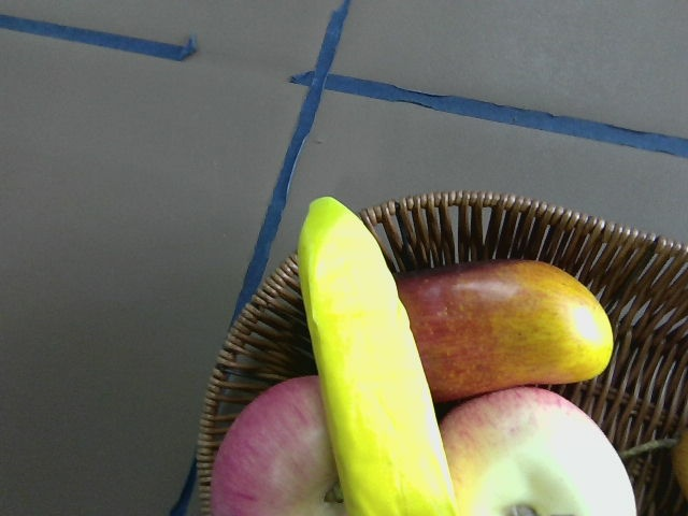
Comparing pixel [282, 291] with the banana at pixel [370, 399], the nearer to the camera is the banana at pixel [370, 399].
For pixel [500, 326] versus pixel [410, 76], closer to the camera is pixel [500, 326].
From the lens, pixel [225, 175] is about 29.8 centimetres away.
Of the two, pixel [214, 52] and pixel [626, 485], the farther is pixel [214, 52].
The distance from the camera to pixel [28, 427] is 29.5 centimetres.
